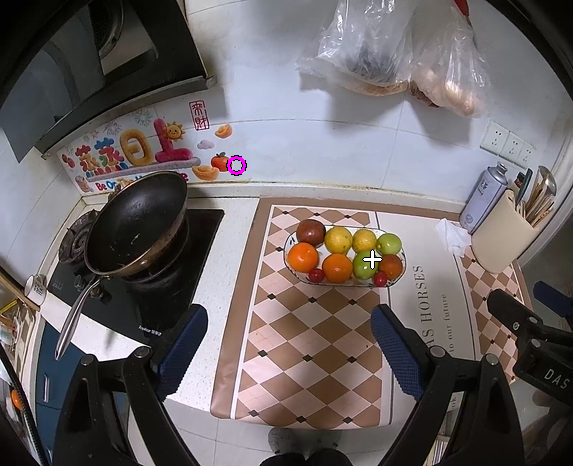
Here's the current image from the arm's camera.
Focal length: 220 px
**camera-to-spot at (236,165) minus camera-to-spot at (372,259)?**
14.2 cm

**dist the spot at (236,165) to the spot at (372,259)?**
41.4 cm

